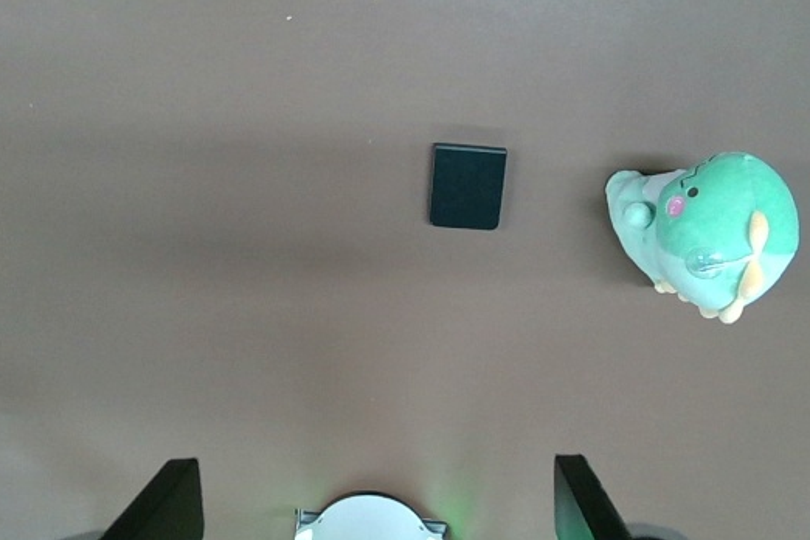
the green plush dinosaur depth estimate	45.1 centimeters
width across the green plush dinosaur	15.6 centimeters
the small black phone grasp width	7.3 centimeters
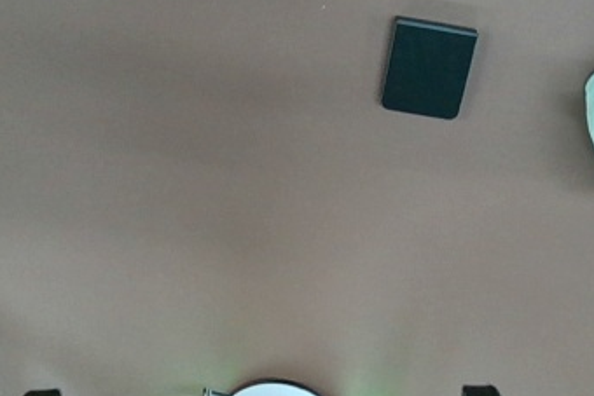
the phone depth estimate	60.1 centimeters
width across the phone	7.4 centimeters
